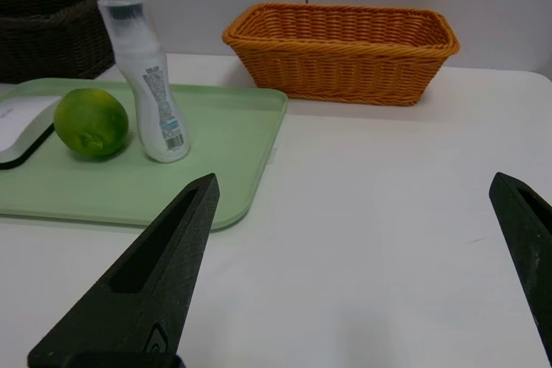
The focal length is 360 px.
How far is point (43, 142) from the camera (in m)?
0.400
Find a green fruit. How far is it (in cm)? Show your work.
Location: (91, 122)
Edge pixels: (91, 88), (91, 157)
Size in pixels = 157 - 88 = 69 px
Actual size ~ 6.9 cm
Distance from the camera = focal length * actual size / size in pixels = 360 * 6.9 / 69 = 36.0 cm
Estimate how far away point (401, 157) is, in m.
0.391
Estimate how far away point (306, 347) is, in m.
0.226
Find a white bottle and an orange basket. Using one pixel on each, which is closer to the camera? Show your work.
White bottle: pixel (140, 56), depth ~ 30.4 cm
Orange basket: pixel (350, 54), depth ~ 41.3 cm
Comparison: 30.4 < 41.3
Closer: white bottle
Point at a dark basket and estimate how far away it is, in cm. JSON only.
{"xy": [37, 39], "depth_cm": 46.1}
